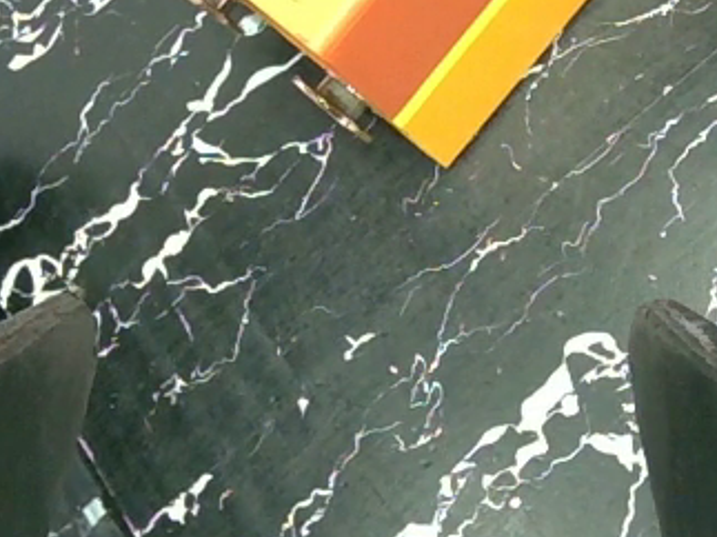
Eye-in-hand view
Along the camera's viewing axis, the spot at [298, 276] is 426 millimetres out.
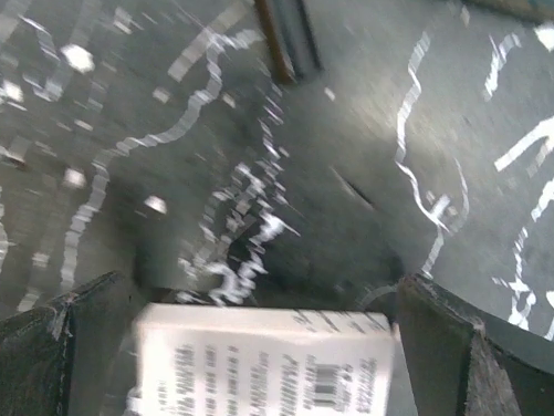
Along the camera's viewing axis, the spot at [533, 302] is 154 millimetres out.
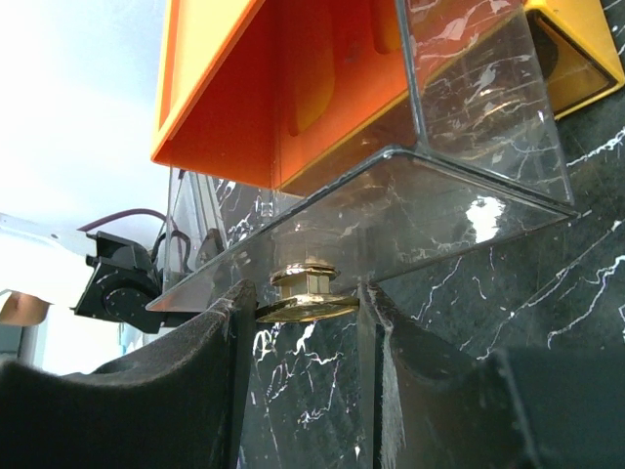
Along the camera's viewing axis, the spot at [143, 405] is 53 millimetres out.
